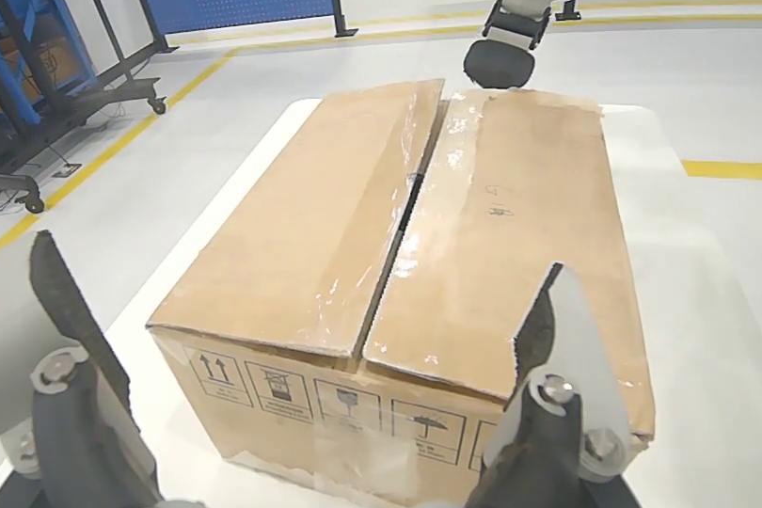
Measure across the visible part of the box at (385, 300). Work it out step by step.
Real size ≈ 25.9 cm
Edges: (156, 341), (627, 257)
Size in pixels = √((627 - 156)² + (341 - 257)²) = 478 px
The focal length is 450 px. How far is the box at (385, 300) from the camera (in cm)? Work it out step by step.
Depth = focal length · real size / size in pixels = 450 · 25.9 / 478 = 24.4 cm
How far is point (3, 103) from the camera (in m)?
2.19
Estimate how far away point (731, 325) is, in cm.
36.2
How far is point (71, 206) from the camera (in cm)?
195.3
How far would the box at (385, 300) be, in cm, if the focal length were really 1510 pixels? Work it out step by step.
Depth = focal length · real size / size in pixels = 1510 · 25.9 / 478 = 81.8 cm
